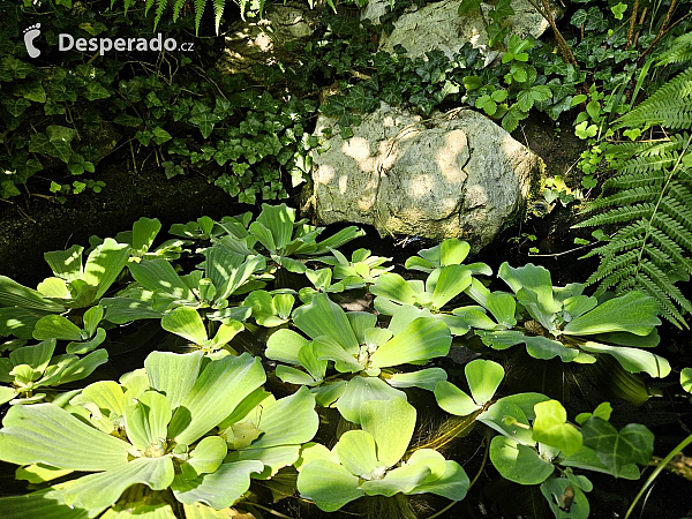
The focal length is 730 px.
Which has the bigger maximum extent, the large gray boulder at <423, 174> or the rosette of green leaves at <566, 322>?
large gray boulder

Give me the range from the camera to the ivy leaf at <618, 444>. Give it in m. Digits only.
0.635

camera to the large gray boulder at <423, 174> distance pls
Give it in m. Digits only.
1.178

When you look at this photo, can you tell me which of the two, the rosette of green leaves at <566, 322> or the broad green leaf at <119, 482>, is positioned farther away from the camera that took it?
rosette of green leaves

